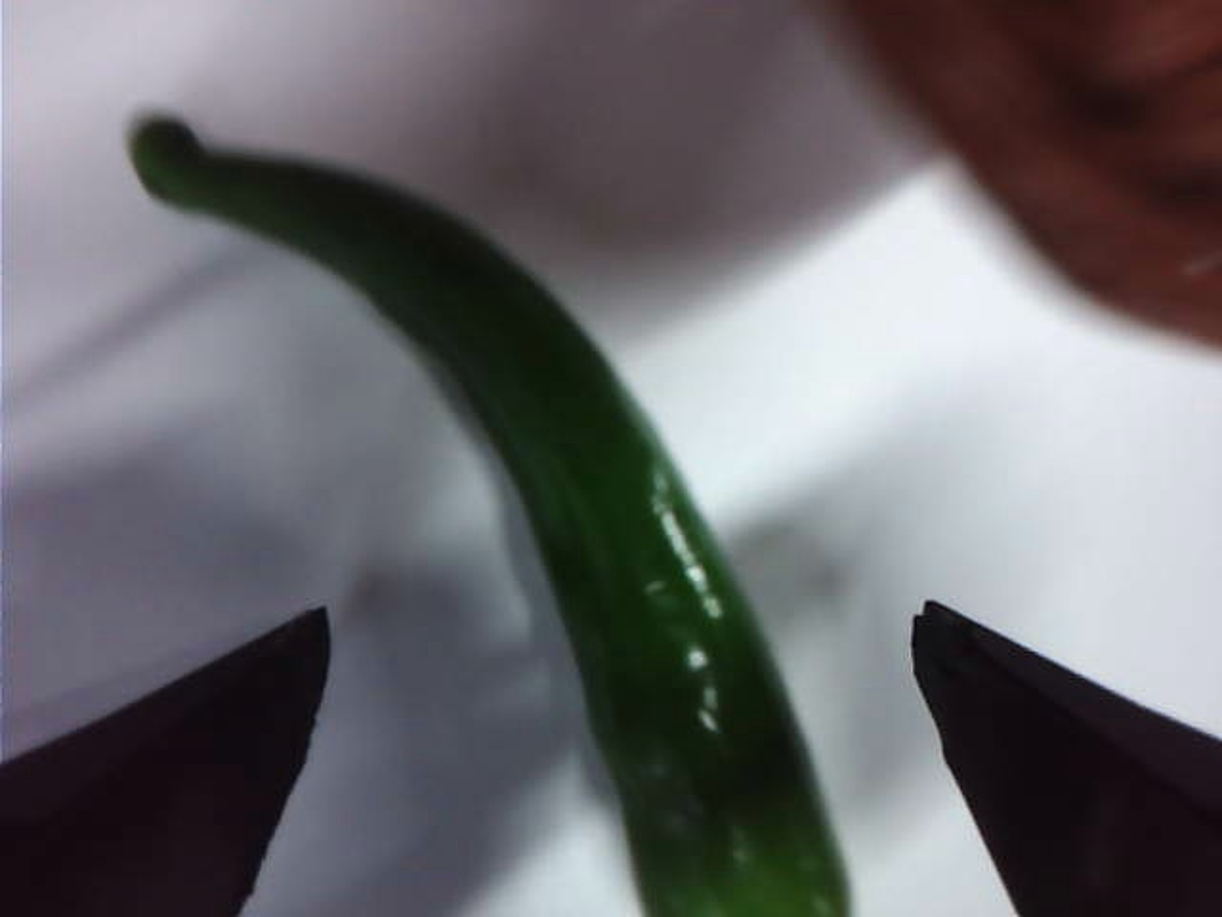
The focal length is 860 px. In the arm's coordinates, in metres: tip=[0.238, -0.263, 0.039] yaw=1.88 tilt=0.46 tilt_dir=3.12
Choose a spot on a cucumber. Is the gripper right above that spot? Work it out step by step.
Cucumber: at (611, 554)
Spot straight below the gripper: (625, 635)
Error right in the image ≈ -0.004 m
Error up in the image ≈ 0.013 m
Image right, in the arm's axes = (cos(yaw), sin(yaw)) = (cos(1.88), sin(1.88)) = (-0.304, 0.953)
Image up, in the arm's axes = (-sin(yaw), cos(yaw)) = (-0.953, -0.304)
Move = error right · image right + error up · image up = -0.004 · (-0.304, 0.953) + 0.013 · (-0.953, -0.304) = (-0.011, -0.008) m
Target = tip + move = (0.238, -0.263) + (-0.011, -0.008) = (0.227, -0.271) m
Distance to move = √((-0.011)² + (-0.008)²) = 0.014 m
Lined up (within 0.02 m)? 0.014 < 0.02, so yes
